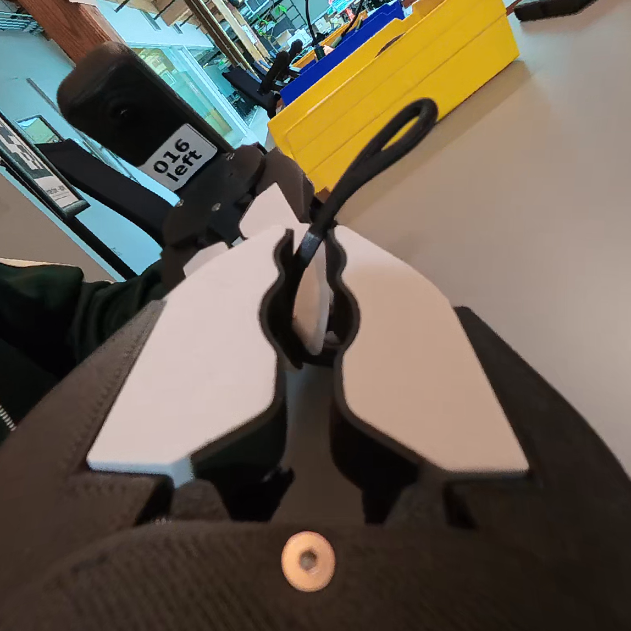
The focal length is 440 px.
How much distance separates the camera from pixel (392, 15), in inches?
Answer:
29.0 inches, roughly.
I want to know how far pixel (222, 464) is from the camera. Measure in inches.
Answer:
About 2.8 inches.
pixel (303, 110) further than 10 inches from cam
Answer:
yes
